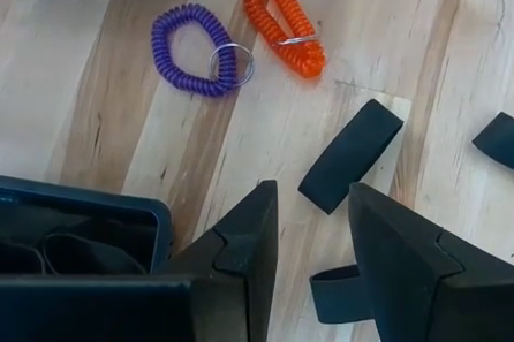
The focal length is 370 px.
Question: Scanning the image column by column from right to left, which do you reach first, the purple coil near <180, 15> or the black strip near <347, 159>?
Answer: The black strip.

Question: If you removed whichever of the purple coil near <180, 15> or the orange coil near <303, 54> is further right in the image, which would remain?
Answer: The purple coil.

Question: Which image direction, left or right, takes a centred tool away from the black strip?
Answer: Left.

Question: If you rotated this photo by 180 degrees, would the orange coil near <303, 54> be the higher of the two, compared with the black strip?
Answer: No.

